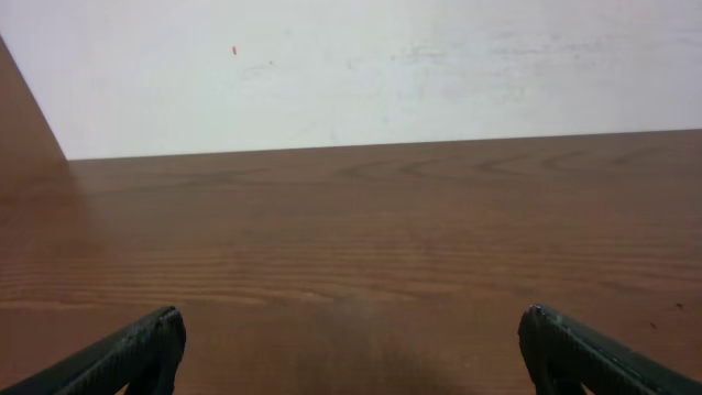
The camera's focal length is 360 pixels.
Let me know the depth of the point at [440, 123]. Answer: 0.589 metres
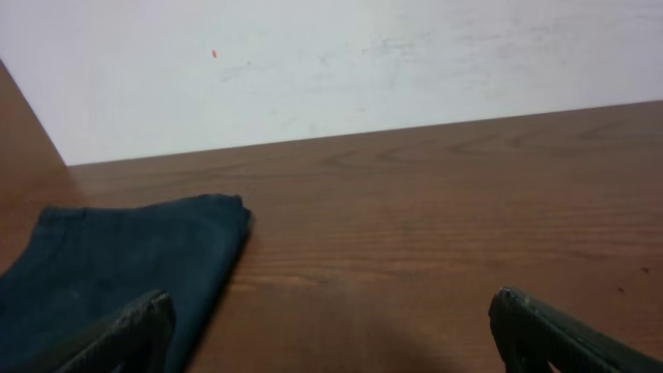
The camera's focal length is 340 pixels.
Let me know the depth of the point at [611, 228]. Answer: 0.338 metres
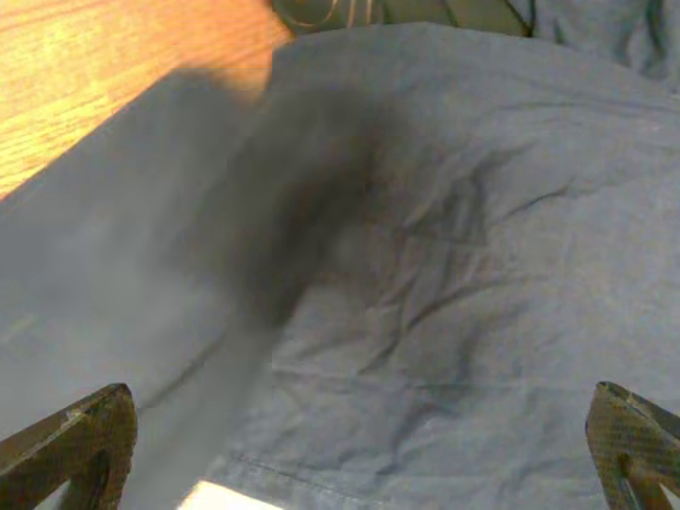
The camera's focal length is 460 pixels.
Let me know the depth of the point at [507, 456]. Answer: 0.234 metres
